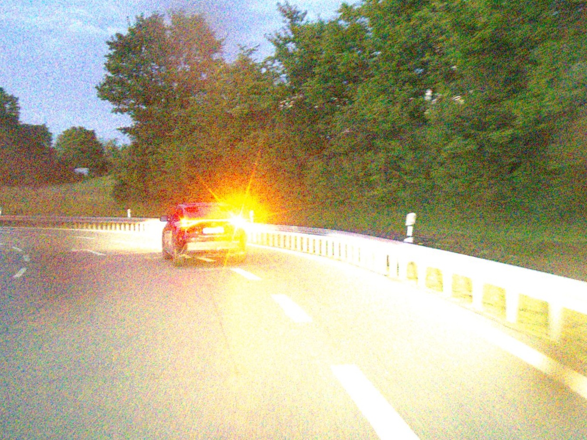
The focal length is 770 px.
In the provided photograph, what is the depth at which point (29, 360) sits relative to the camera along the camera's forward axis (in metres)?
8.33

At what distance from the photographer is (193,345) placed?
8.90 metres

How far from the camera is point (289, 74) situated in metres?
34.0

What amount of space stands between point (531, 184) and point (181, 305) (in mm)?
9729

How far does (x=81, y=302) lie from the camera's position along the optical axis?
535 inches

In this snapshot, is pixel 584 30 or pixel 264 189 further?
pixel 264 189

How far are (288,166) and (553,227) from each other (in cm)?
2021

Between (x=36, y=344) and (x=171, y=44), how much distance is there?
144 ft

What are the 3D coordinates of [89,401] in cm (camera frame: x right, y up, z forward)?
(-166, -142, 650)

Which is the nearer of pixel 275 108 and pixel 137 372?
pixel 137 372

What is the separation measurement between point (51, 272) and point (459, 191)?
11148 mm

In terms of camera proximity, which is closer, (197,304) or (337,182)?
(197,304)

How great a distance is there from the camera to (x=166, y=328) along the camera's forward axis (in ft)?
34.0

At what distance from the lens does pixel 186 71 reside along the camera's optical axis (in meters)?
50.3

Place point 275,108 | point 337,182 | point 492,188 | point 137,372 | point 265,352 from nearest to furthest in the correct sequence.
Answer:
point 137,372 < point 265,352 < point 492,188 < point 337,182 < point 275,108

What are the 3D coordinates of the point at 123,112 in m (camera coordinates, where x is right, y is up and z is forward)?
(-10.50, 6.39, 48.82)

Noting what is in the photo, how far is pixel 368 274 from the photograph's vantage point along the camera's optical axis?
1689 centimetres

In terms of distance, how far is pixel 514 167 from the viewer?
21245 millimetres

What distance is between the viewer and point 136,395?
669cm

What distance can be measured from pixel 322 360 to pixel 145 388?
1.85m

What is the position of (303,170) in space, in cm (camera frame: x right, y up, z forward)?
(48, 222, 3599)

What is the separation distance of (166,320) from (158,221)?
3426 cm

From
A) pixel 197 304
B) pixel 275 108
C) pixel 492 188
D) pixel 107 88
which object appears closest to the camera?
pixel 197 304
